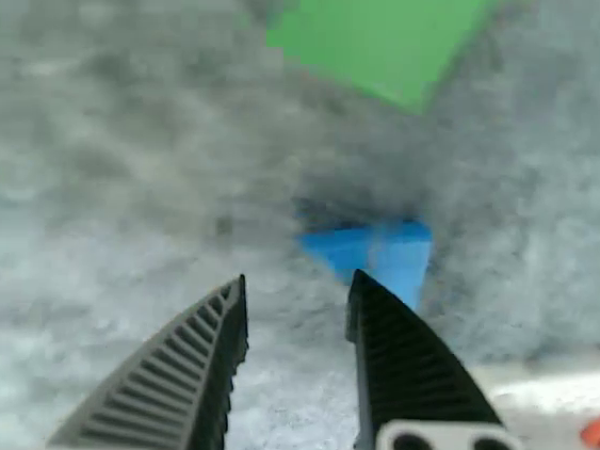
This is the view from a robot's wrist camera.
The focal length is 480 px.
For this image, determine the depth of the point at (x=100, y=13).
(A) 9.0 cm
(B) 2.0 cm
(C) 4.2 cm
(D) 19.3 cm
(A)
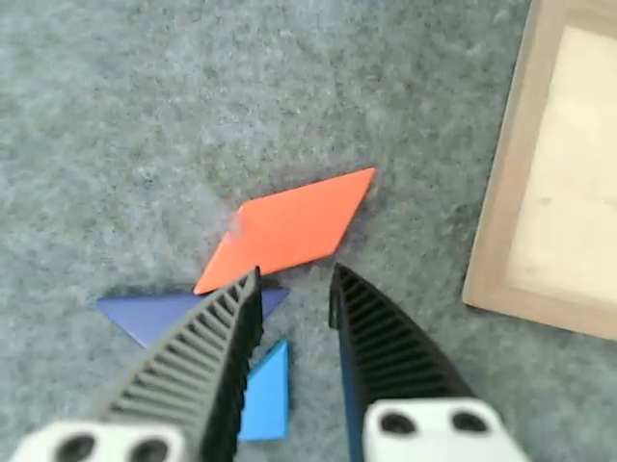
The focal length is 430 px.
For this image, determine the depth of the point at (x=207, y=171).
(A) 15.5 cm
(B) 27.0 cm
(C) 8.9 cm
(A)
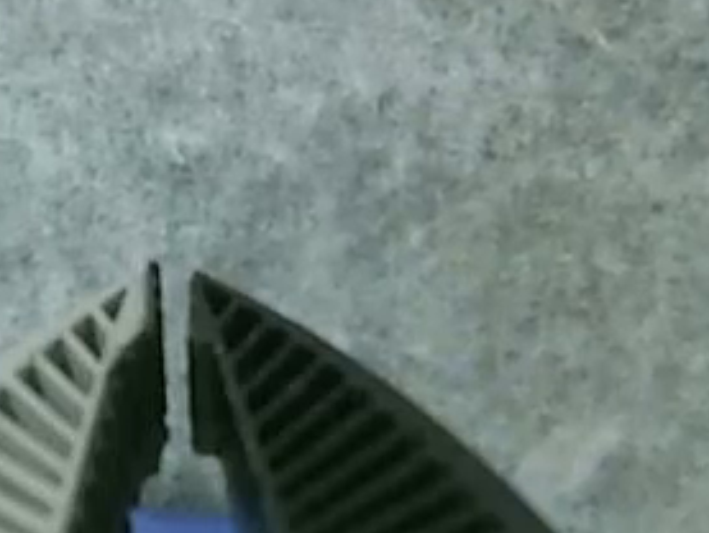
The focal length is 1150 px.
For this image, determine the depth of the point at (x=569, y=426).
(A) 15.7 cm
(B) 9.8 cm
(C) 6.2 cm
(A)
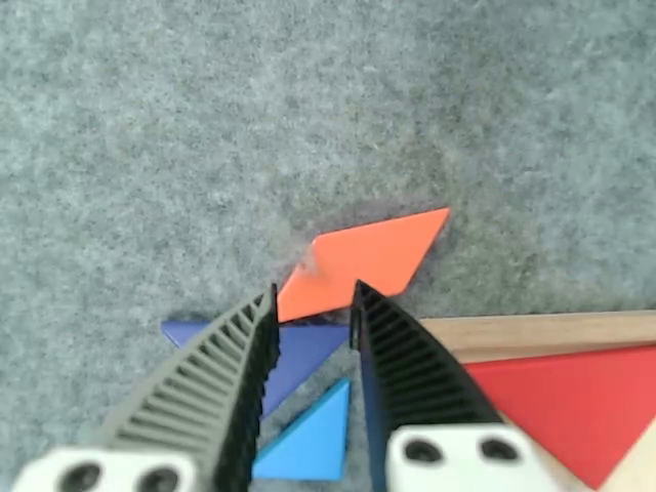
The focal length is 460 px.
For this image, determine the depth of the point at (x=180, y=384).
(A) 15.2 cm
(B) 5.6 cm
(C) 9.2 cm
(C)
